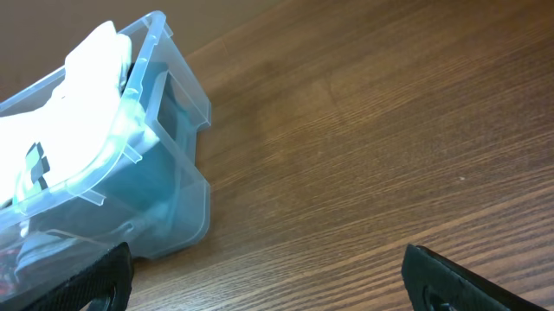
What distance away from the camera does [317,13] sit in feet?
1.495

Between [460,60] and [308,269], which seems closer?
[308,269]

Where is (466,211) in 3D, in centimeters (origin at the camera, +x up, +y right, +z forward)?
(-3.9, 13.3, 19.2)

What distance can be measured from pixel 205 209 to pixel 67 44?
1.547 feet

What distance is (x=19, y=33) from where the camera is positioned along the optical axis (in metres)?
0.491

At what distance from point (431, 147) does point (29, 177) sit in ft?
1.109

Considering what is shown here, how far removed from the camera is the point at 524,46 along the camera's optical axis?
0.828ft

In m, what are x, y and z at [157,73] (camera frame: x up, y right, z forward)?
(0.083, -0.120, 0.287)

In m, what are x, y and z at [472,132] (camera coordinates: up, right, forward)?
(0.018, 0.159, 0.224)

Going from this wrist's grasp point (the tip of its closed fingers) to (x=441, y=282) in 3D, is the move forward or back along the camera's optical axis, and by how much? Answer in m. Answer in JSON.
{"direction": "back", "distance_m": 0.020}

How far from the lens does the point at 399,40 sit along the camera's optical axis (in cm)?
32.9

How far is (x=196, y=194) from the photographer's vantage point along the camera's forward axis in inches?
11.09

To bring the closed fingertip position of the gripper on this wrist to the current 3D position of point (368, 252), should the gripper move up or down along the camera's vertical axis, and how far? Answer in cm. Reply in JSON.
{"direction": "down", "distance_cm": 3.7}

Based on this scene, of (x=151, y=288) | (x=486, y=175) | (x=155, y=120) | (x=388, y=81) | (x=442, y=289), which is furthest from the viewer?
(x=388, y=81)

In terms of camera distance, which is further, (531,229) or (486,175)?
(486,175)

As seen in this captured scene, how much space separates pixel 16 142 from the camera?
12.88 inches

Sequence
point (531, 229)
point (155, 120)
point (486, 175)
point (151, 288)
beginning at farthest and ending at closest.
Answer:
point (151, 288), point (155, 120), point (486, 175), point (531, 229)

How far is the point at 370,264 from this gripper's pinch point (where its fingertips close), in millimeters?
131

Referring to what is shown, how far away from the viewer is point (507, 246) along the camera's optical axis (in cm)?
17.2

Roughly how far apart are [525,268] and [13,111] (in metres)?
0.600

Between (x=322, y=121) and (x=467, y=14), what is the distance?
7.97 inches

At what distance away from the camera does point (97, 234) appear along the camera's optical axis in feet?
0.821

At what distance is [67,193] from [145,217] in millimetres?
72

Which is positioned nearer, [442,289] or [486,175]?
[442,289]

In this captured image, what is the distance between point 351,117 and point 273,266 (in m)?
0.163

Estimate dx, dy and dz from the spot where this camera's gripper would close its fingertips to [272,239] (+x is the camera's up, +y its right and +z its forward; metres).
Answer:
(-0.039, -0.002, 0.148)

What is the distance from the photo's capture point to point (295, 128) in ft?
1.027
